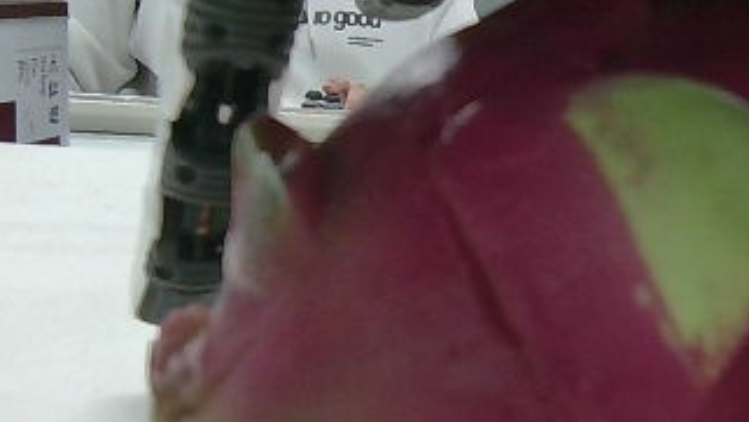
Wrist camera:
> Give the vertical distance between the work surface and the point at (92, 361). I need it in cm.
0.0 cm.
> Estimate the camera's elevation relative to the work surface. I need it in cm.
10.2 cm.
